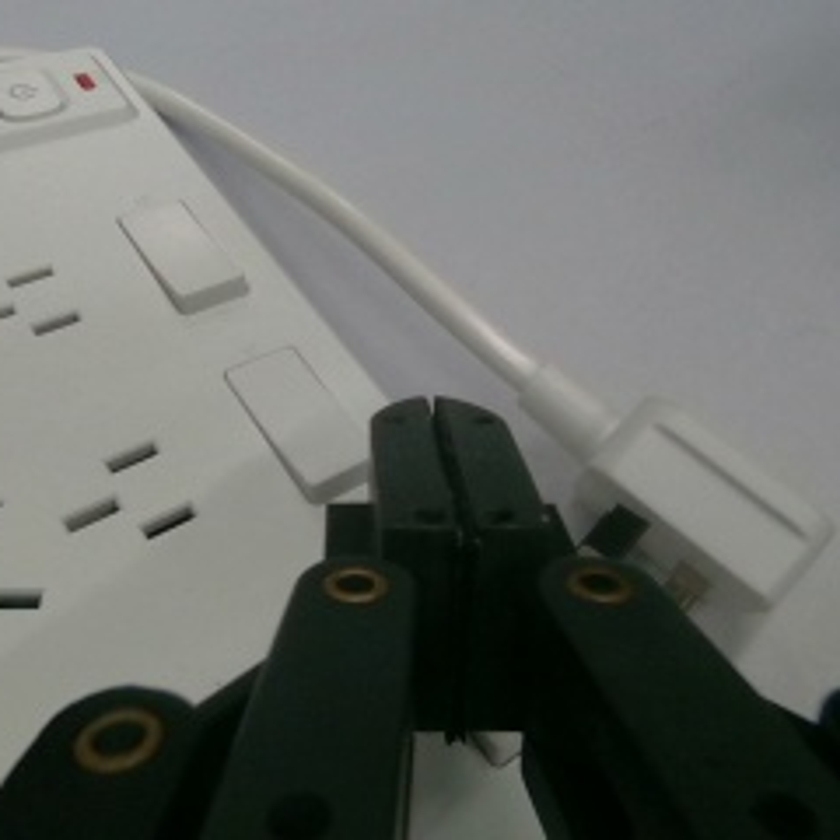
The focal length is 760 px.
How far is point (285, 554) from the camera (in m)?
0.111
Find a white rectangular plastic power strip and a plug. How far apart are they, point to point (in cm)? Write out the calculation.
White rectangular plastic power strip: at (78, 400), depth ≈ 12.2 cm
Plug: at (736, 533), depth ≈ 11.4 cm
Gap across the image ≈ 10.4 cm
Depth gap = 12.2 − 11.4 = 0.8 cm
Straight-line distance = √(gap across the image² + depth gap²) = √(10.4² + 0.8²) = 10.4 cm
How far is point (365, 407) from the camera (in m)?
0.128
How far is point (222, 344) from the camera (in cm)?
13.3
